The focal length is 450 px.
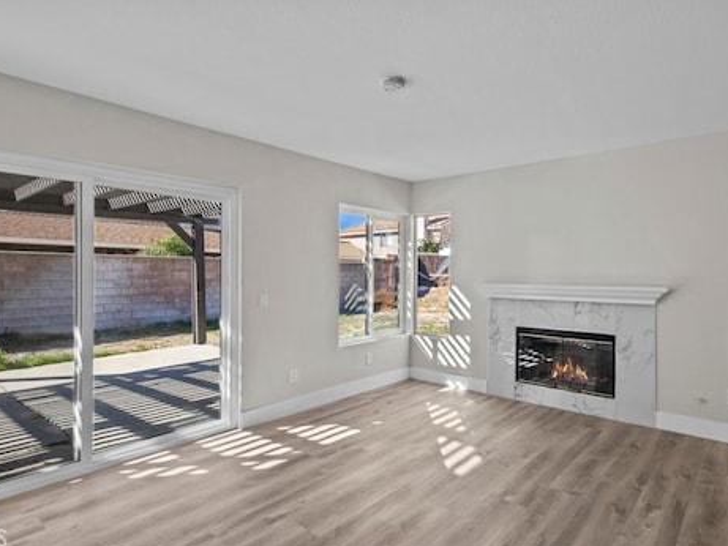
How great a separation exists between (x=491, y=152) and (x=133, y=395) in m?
3.67

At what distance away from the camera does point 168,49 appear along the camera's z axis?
242 cm

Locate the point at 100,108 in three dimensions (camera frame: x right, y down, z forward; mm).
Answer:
(-1755, -1115, 3211)

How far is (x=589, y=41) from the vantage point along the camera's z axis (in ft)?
6.84

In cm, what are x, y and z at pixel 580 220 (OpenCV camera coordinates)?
(212, -52, 414)

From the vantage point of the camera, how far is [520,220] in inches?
181

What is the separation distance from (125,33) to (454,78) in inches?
67.0

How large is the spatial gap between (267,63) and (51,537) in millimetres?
2707

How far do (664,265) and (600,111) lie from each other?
1.58 m

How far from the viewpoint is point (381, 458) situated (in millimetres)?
3253

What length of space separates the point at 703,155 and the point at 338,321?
368 cm

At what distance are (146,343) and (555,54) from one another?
3433mm

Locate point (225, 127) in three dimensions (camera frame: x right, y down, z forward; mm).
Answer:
(-1079, -1159, 3667)

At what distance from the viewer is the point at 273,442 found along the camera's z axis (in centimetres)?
364

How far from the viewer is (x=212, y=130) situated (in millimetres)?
3759

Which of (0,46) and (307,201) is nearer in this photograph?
(0,46)

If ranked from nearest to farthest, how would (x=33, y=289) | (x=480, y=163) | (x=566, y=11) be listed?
(x=566, y=11) < (x=33, y=289) < (x=480, y=163)

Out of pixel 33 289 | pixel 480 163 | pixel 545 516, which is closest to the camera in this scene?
pixel 545 516

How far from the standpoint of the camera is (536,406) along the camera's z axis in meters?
4.34

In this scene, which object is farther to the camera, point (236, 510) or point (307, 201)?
point (307, 201)

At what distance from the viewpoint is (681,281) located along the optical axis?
3532 mm

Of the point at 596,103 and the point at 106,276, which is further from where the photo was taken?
the point at 106,276

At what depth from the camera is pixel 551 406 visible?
4298 mm
